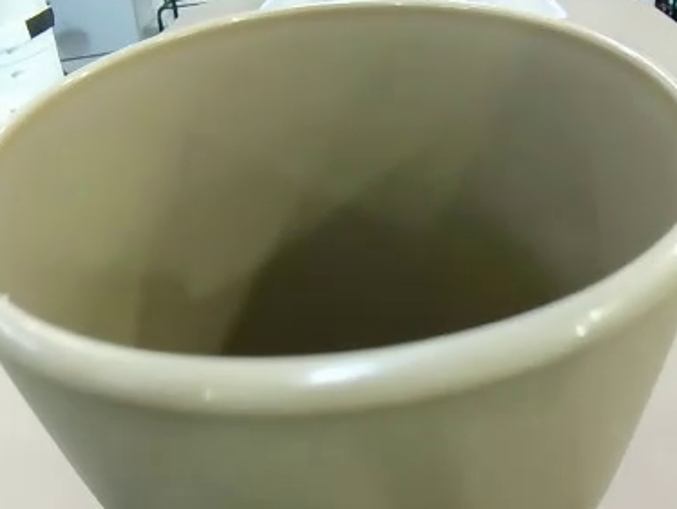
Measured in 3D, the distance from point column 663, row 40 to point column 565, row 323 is 26 in.
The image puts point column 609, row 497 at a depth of 8 in.
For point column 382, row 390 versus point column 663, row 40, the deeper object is point column 663, row 40.
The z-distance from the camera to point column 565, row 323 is 2 in.
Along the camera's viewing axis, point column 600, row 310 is 2 in out.
